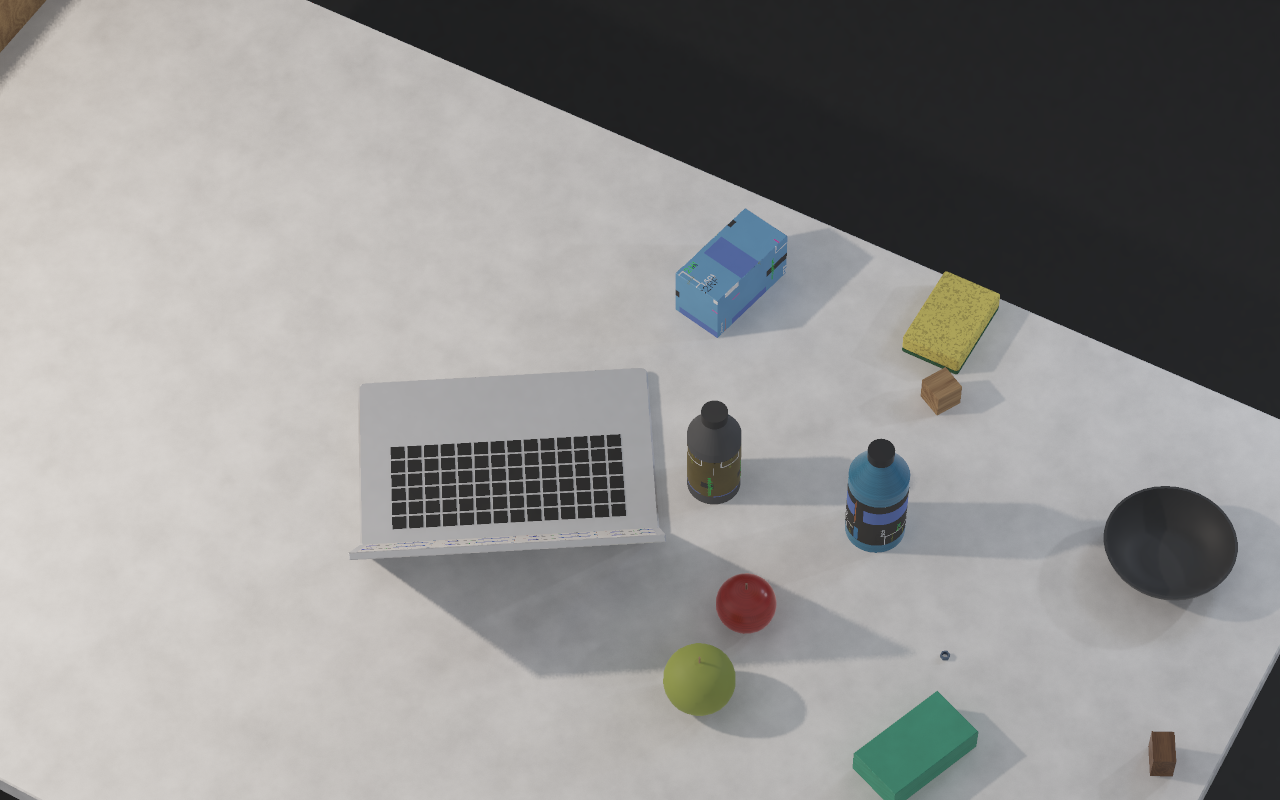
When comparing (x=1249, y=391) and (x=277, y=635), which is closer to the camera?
(x=277, y=635)

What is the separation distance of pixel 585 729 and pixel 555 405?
42.1 cm

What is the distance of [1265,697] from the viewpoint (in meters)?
4.344

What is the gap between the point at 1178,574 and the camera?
370.9 centimetres

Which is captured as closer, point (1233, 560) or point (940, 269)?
point (1233, 560)

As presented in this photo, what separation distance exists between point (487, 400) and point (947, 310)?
547 millimetres

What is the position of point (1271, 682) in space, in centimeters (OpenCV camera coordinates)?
(82.5, 36.9, 435.7)

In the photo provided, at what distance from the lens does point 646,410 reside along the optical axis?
383.6 centimetres

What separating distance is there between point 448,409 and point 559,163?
392mm

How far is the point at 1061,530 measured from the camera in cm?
374.9

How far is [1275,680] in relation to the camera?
4359mm

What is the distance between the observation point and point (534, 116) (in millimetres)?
4104

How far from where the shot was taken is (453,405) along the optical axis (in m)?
3.843

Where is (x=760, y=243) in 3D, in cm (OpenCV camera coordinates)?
(14.1, -18.3, 389.6)

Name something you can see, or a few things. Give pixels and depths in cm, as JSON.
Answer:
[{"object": "bowl", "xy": [1170, 543], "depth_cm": 373.3}]

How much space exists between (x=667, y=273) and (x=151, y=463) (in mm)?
649

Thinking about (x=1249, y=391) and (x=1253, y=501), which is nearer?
(x=1253, y=501)

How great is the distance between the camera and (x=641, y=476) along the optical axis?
3783 mm
